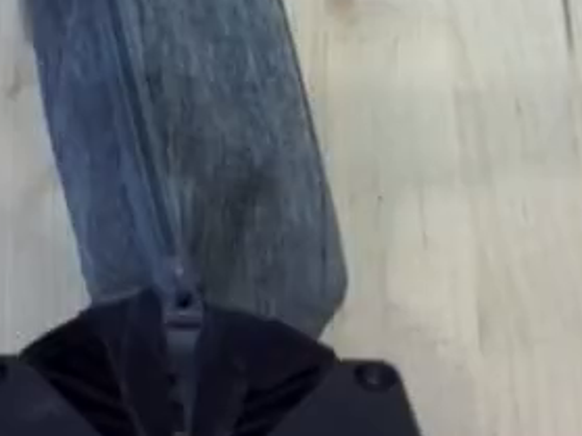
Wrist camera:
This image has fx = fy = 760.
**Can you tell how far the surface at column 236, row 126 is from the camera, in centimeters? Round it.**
23 centimeters.

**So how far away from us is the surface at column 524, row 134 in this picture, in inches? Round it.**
12 inches.

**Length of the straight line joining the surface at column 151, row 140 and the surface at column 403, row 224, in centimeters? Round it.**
11 centimeters.

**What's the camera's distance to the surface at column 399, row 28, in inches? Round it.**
12 inches.

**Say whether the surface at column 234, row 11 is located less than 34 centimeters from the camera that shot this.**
Yes.

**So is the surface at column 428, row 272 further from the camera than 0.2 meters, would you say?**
Yes.

